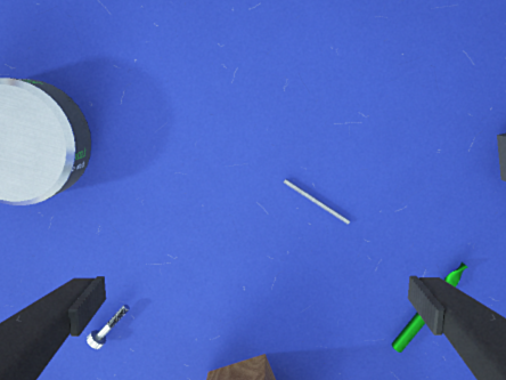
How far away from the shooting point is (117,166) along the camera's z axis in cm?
31.9

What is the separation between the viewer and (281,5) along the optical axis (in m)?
0.29

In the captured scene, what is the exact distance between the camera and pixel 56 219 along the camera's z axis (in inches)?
13.01

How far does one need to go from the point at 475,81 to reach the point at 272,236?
183 millimetres

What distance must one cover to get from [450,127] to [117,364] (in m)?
0.32

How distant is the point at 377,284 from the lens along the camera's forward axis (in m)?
0.33

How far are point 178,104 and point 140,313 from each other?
169 millimetres

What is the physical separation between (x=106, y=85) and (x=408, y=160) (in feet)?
0.74

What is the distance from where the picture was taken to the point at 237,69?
299 mm

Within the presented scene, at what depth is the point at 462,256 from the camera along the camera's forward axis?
323 millimetres

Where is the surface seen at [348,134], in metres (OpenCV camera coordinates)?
(0.069, -0.041, 0.306)

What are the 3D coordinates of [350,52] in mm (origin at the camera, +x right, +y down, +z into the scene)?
(68, -95, 293)

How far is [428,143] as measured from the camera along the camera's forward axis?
1.001 feet

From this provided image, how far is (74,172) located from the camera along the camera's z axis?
0.970ft

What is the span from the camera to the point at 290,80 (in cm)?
29.9

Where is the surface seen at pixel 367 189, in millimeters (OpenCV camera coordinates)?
(85, -1, 315)

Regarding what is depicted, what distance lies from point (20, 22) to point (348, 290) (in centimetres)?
30.9
